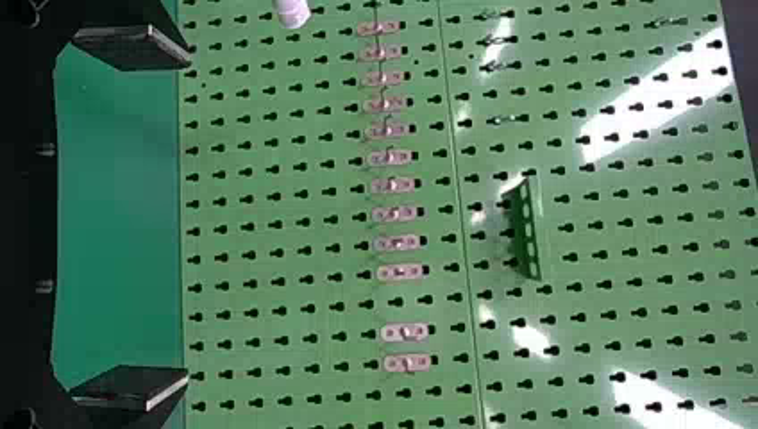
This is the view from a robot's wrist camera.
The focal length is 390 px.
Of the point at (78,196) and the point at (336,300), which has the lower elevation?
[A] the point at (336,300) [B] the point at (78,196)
[A]
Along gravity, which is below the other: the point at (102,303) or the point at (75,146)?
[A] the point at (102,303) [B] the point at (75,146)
[A]
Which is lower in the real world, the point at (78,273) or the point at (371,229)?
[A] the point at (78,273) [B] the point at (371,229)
[B]
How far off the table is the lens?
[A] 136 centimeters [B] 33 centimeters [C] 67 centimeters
[C]
